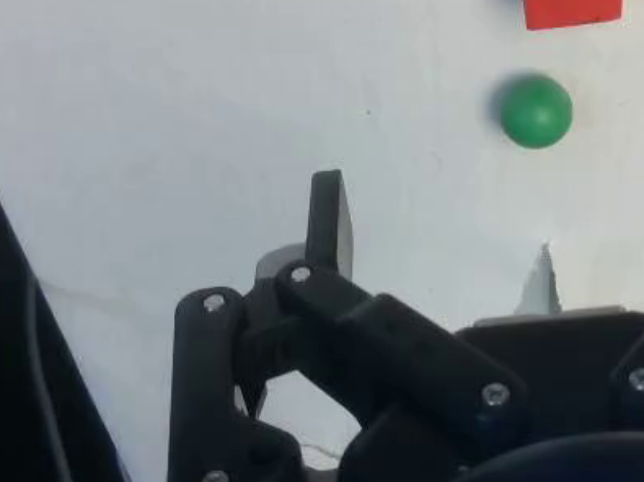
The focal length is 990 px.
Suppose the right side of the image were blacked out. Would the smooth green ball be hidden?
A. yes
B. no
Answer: A. yes
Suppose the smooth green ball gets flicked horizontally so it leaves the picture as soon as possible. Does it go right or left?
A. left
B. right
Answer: B. right
